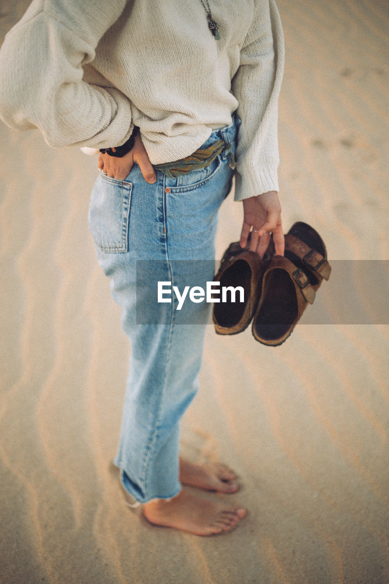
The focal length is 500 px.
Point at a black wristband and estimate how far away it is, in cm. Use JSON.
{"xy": [122, 147], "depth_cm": 77.8}
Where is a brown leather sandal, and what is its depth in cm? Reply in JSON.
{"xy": [290, 284], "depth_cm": 104.3}
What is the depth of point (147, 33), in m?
0.701
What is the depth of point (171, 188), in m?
0.785
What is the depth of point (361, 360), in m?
1.501
